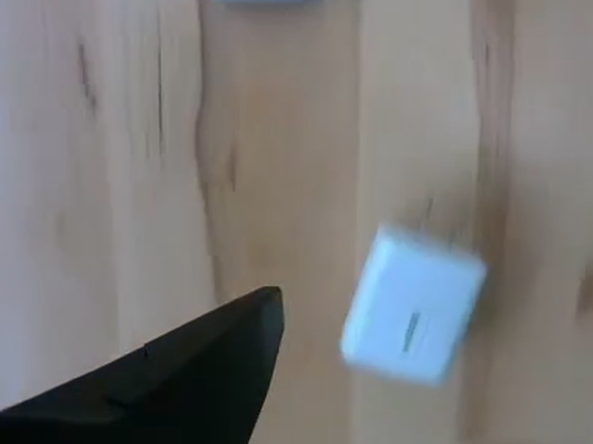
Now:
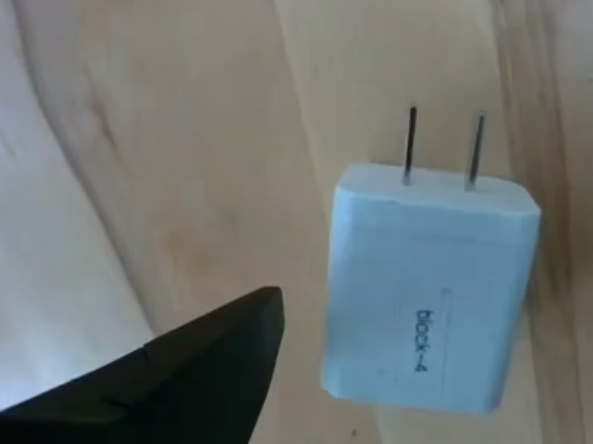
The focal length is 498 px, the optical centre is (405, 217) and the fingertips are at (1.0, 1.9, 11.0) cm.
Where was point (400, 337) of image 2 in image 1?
[398, 327]
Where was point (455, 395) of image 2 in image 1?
[421, 370]
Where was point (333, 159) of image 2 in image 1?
[371, 215]
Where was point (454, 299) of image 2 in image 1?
[429, 314]
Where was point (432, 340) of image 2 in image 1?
[416, 334]
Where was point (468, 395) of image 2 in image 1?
[429, 371]
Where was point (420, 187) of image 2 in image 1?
[423, 245]
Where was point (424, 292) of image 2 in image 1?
[415, 306]
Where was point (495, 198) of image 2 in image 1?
[465, 258]
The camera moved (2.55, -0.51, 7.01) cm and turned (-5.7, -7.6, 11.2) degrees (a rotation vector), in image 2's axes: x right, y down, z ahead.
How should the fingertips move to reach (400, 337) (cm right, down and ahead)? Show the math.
Match in image 1: (398, 327)
Lens distortion: small
With the camera's turn undone = (398, 327) rotated by (5.7, 7.6, -11.2) degrees = (480, 270)
Shift in x = 480 - 400 = 80 px
Pixels from centre = 480 - 405 = 75 px
Depth = (focal length * move right - pixels from centre * move ahead) / shift = (498 * 2.55 - 75 * 7.01) / 80 = (1269.9 - 525.75) / 80 = 744.15 / 80 = 9.3 cm
Right of the camera = (x - centre x) * depth / focal length = (400 - 405) * 9.3 / 498 = -0.1 cm
Down from the camera = (y - centre y) * depth / focal length = (337 - 217) * 9.3 / 498 = 2.2 cm
Offset = (right, down, depth) - fingertips = (-0.1, 2.2, 9.3) - (1.0, 1.9, 11.0) = (-1.1, 0.3, -1.7) cm
Between the fingers? yes
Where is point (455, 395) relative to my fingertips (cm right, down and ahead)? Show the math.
Match in image 1: (421, 370)
Lens distortion: small
With the camera's turn undone = (421, 370) rotated by (5.7, 7.6, -11.2) degrees = (511, 307)
Shift in y = 307 - 395 = -88 px
Pixels from centre = 307 - 217 = 90 px
Depth = (focal length * move down - pixels from centre * move ahead) / shift = (498 * (-0.51) - 90 * 7.01) / (-88) = (-253.98 - 630.9) / (-88) = -884.88 / (-88) = 10.1 cm
Right of the camera = (x - centre x) * depth / focal length = (455 - 405) * 10.1 / 498 = 1.0 cm
Down from the camera = (y - centre y) * depth / focal length = (395 - 217) * 10.1 / 498 = 3.6 cm
Offset = (right, down, depth) - fingertips = (1.0, 3.6, 10.1) - (1.0, 1.9, 11.0) = (0.0, 1.7, -0.9) cm
Between the fingers? maybe
